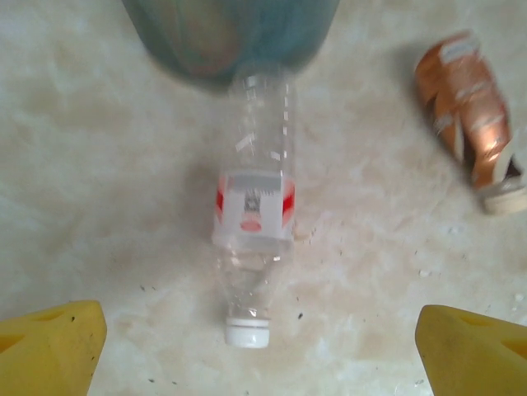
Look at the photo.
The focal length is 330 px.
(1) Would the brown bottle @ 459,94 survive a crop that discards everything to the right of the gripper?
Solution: No.
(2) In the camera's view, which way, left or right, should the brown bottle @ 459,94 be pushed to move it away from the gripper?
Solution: Right.
